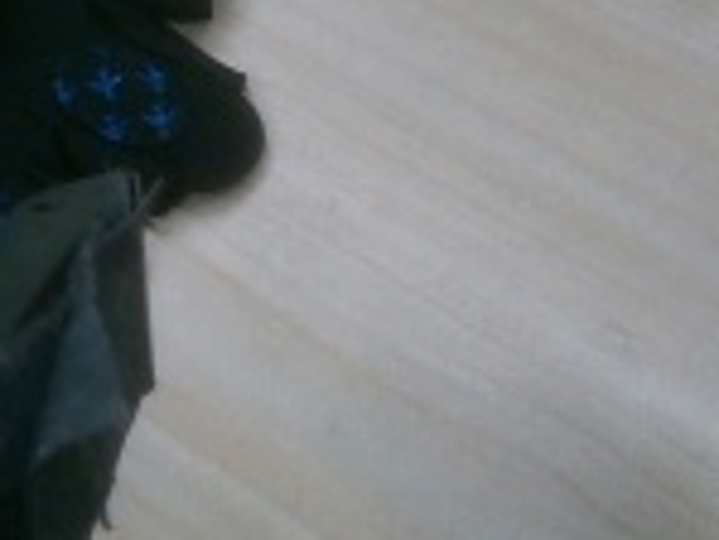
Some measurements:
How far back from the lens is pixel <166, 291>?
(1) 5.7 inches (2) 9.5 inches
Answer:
(1) 5.7 inches
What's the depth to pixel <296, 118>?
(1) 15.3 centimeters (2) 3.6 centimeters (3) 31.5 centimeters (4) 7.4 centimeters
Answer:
(1) 15.3 centimeters
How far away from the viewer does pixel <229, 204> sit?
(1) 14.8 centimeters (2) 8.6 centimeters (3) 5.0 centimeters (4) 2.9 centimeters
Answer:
(1) 14.8 centimeters
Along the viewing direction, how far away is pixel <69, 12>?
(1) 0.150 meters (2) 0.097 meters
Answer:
(1) 0.150 meters
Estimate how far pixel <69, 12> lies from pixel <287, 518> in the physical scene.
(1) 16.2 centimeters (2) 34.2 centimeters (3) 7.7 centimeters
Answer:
(3) 7.7 centimeters
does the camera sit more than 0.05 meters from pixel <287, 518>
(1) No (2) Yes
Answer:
(2) Yes
